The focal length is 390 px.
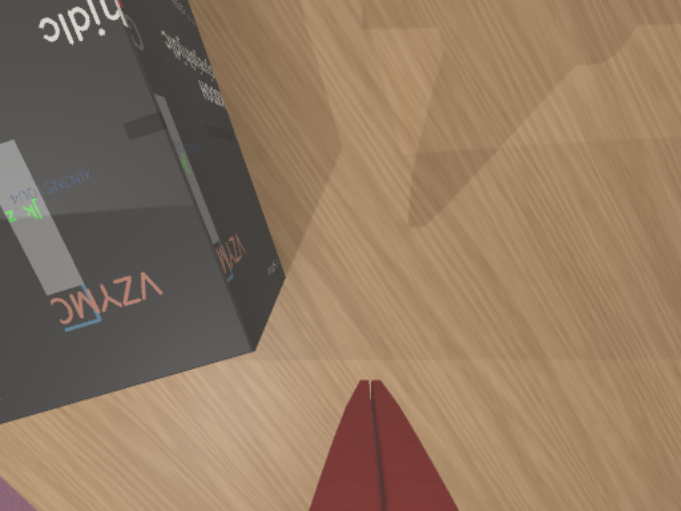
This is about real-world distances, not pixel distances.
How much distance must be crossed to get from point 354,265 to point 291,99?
0.301 ft

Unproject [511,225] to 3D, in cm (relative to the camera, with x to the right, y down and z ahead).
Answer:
(9.3, -1.6, 21.0)

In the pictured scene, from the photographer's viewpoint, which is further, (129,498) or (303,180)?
(129,498)

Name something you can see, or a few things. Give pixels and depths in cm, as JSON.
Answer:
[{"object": "box", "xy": [120, 205], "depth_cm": 11.8}]

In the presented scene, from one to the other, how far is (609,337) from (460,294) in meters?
0.093

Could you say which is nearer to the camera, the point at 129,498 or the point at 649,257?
the point at 649,257

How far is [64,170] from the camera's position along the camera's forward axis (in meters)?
0.116

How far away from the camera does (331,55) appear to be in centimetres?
18.9

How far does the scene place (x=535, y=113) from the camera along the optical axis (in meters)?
0.196

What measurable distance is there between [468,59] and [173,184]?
15.4 cm

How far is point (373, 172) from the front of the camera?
0.202 m

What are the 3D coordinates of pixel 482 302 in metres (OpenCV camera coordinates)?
(0.081, 0.027, 0.220)

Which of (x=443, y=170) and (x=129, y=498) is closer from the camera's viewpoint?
(x=443, y=170)

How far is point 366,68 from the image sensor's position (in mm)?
190

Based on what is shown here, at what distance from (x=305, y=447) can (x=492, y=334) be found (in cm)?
13.4

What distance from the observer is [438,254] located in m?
0.213

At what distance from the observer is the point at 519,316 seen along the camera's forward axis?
223mm

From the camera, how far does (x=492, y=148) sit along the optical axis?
20.0cm
